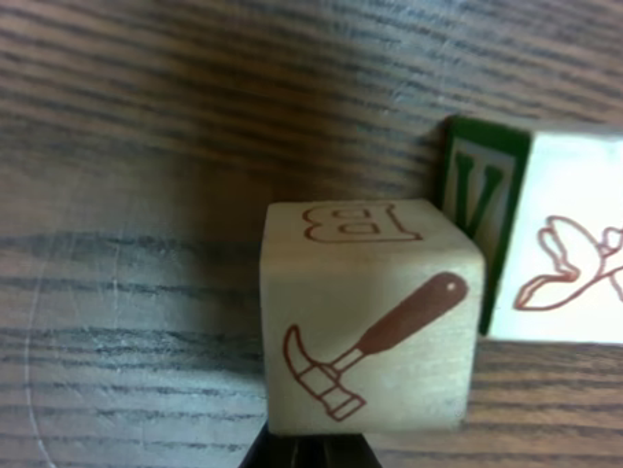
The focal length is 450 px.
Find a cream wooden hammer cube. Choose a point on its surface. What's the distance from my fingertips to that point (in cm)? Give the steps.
Where the fingertips would meet: pixel (307, 408), depth ≈ 9.5 cm
Cream wooden hammer cube: pixel (372, 266), depth ≈ 5.8 cm
Forward = object depth − fingertip depth = 5.8 − 9.5 = -3.7 cm
Right of the fingertips ≈ 0.8 cm
Down from the fingertips ≈ -3.2 cm
Total distance = √(forward² + right² + down²) = √((-3.7)² + 0.8² + (-3.2)²) = 5.0 cm
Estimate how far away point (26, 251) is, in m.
0.09
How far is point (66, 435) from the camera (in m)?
0.10
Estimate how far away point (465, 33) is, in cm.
7.7
